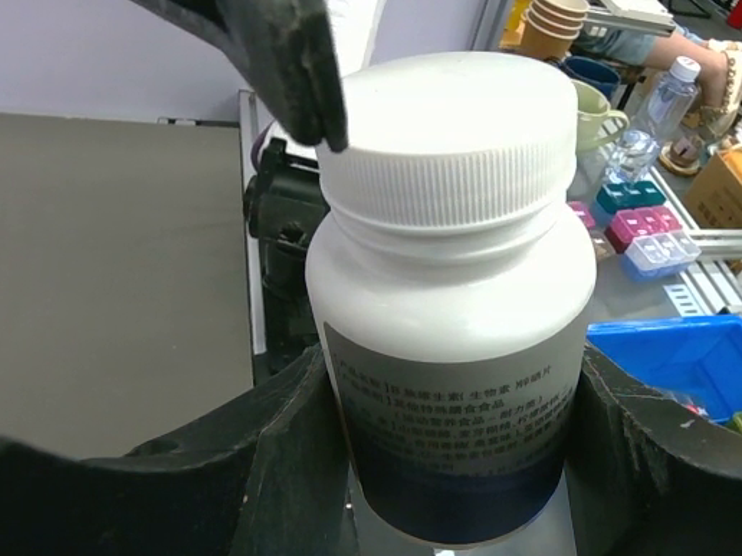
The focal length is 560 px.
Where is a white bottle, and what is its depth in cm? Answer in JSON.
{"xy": [450, 269], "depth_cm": 7.8}
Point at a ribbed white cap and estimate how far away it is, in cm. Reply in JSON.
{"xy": [463, 137], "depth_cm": 6.9}
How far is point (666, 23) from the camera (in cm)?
125.7
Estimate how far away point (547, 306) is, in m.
0.084
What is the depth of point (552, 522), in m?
0.446
